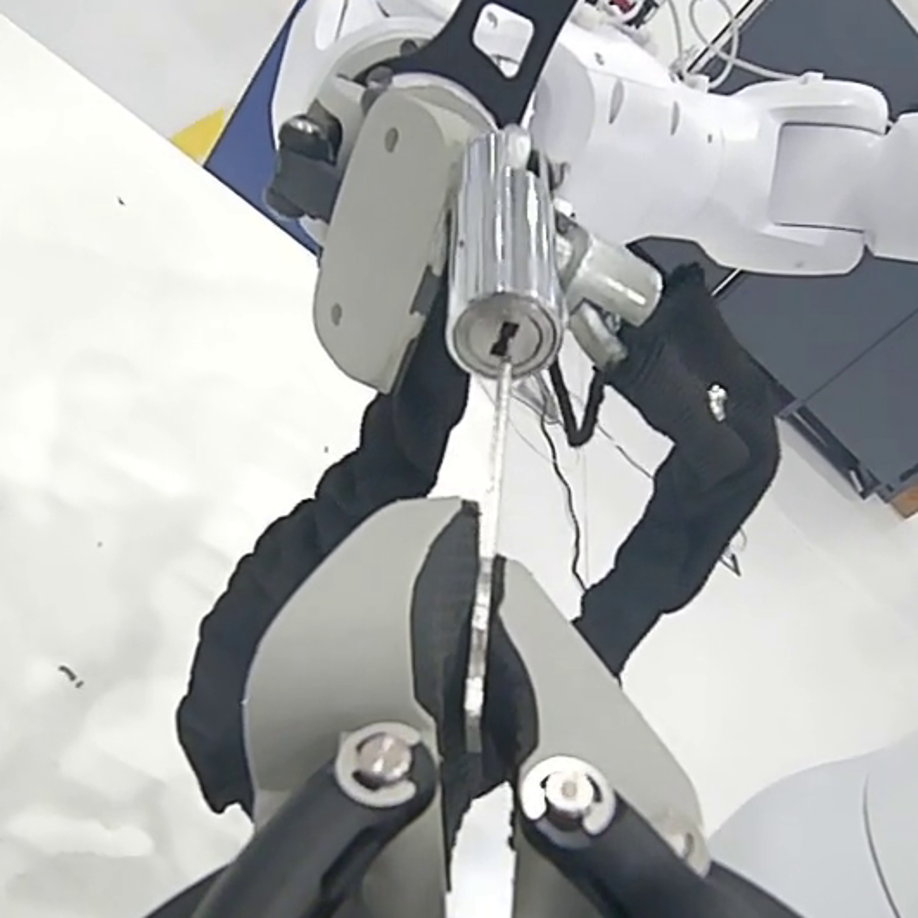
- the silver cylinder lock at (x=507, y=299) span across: 2cm
